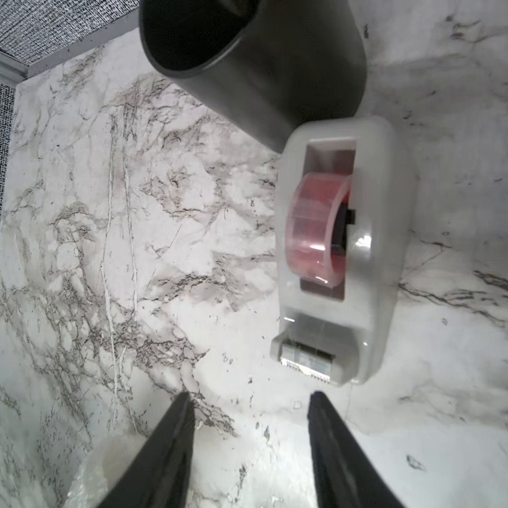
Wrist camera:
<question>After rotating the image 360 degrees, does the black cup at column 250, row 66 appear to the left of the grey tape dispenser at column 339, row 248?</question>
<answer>yes</answer>
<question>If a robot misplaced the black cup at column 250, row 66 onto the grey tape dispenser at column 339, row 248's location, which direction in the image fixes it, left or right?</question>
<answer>left</answer>
